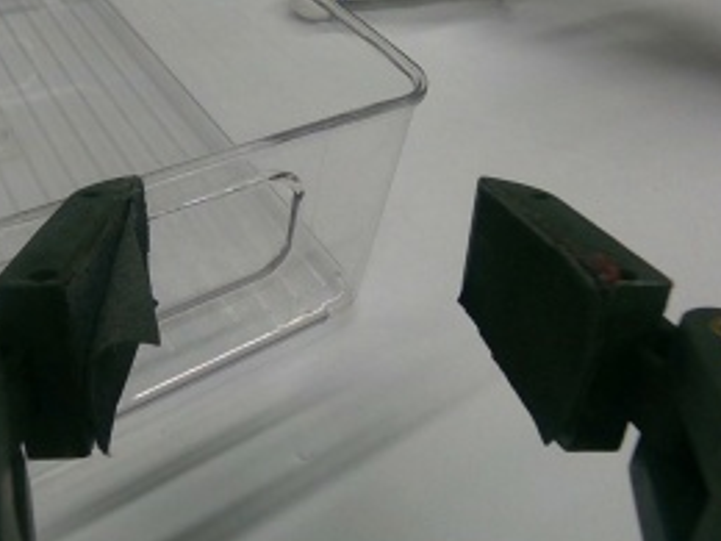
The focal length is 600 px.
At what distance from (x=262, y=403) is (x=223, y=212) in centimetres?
7.5

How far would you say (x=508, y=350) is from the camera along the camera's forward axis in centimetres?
10.0

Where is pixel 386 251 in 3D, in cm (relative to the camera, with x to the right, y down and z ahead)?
(0.8, -0.7, 21.3)

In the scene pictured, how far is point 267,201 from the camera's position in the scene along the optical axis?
0.216 meters

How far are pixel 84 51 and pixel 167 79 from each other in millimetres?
43

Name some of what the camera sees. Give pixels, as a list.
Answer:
- clear plastic tray (112, 81)

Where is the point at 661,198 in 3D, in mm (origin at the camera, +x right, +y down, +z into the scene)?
(121, -30, 262)

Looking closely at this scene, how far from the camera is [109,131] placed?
22.4 centimetres

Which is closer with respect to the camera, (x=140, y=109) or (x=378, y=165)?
(x=378, y=165)

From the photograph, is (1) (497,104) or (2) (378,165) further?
(1) (497,104)

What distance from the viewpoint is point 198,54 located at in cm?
27.3

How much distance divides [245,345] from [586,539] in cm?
10.2

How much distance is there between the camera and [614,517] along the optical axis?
0.166 meters

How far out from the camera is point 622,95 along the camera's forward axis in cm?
31.3

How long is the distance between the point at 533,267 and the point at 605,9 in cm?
34.7

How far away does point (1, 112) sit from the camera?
22.0 cm

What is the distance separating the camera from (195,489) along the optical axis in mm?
146

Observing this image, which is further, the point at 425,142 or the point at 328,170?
the point at 425,142
